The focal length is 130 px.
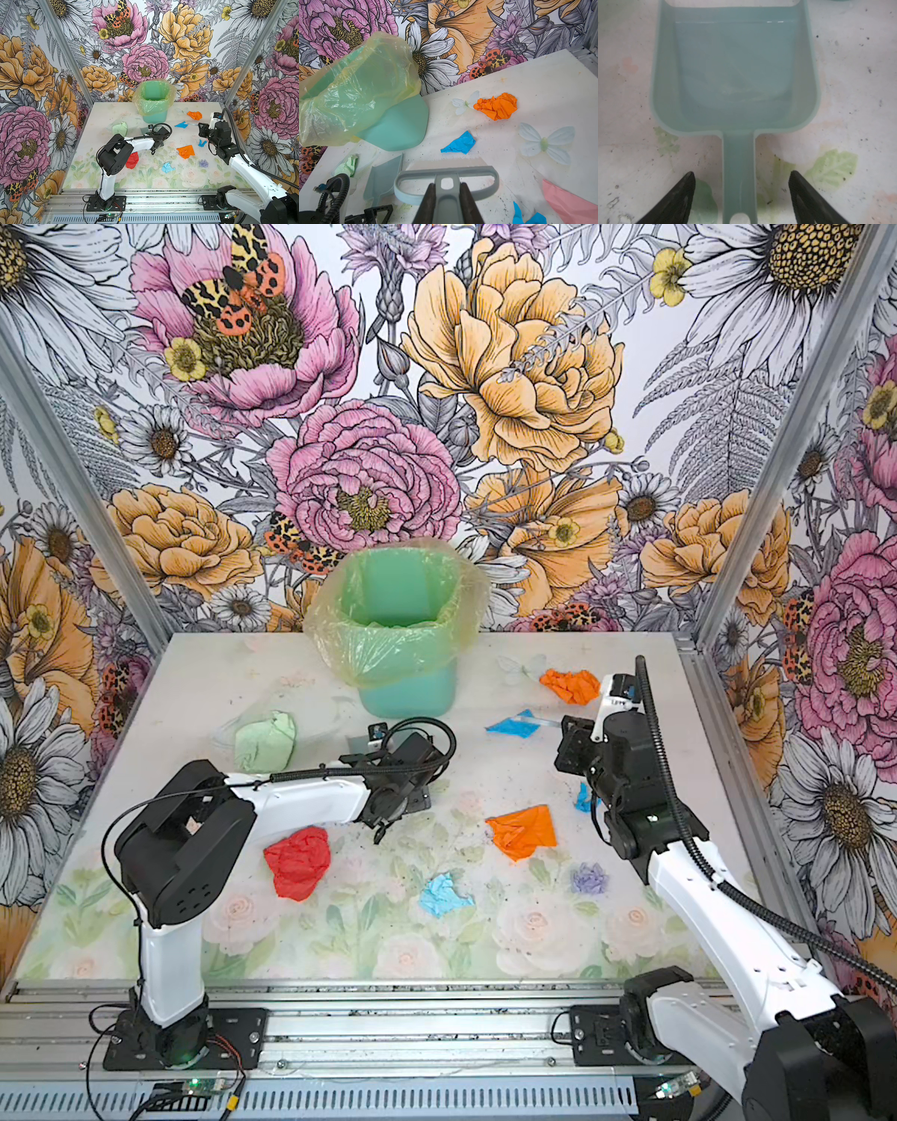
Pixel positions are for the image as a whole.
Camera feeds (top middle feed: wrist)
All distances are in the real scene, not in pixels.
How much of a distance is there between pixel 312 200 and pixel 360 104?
21.01 inches

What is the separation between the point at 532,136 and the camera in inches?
11.52

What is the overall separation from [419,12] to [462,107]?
29.2 centimetres

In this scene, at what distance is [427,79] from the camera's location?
0.53 metres

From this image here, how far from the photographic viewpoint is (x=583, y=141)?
0.826 feet

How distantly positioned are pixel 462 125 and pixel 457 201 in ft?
1.06

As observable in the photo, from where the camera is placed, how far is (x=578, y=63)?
1.180 feet

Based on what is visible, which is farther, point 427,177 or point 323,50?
point 323,50

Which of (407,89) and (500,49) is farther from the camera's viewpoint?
(500,49)

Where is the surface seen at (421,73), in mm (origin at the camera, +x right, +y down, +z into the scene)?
(-108, -143, 515)

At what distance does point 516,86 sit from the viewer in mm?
399

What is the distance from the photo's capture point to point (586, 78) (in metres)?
0.33

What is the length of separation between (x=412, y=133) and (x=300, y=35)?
0.49 metres

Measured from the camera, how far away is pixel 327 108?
0.23 meters

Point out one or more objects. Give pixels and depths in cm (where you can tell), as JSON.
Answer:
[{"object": "grey brush", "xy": [466, 170]}, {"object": "crumpled orange wad", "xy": [496, 106], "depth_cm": 36.6}]

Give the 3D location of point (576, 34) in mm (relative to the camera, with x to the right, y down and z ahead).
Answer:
(395, -225, 405)

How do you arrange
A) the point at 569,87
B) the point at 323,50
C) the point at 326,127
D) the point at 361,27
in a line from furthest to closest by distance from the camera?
the point at 323,50
the point at 361,27
the point at 569,87
the point at 326,127

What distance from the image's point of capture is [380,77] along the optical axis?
26.3cm
